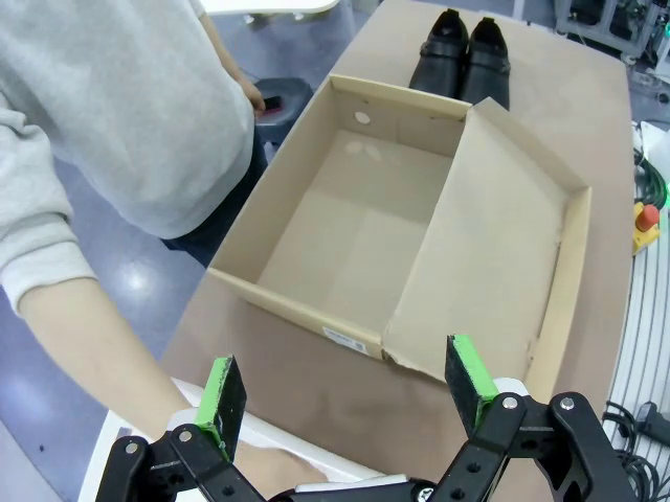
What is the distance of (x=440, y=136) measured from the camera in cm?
53.2

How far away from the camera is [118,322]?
0.31 m

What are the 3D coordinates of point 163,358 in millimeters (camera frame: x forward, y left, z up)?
(508, 253, -149)

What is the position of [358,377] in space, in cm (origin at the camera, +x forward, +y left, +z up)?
(45.9, -2.8, -15.1)

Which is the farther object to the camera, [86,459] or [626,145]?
[86,459]

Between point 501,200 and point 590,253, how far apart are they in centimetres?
18.5

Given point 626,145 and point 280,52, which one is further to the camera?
point 280,52

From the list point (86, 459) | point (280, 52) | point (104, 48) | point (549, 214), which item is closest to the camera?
point (104, 48)

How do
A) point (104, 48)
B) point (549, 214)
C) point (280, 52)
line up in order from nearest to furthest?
point (104, 48) → point (549, 214) → point (280, 52)

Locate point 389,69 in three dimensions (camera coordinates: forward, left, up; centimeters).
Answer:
(66.4, -10.4, 35.8)

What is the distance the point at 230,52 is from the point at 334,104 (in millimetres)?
2026

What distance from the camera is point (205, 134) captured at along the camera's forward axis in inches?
22.97

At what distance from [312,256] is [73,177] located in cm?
238.6

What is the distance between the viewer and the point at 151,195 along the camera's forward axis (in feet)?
1.84

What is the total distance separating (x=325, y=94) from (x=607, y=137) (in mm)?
507

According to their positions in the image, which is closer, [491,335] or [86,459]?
[491,335]

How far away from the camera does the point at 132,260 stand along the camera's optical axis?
1.75 metres

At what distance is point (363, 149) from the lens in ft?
1.95

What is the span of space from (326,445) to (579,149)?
606 millimetres

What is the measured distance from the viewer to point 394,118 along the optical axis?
0.54m

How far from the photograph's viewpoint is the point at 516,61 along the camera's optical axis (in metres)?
0.64

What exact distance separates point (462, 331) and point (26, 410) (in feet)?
7.74

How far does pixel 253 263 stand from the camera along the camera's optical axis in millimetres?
504
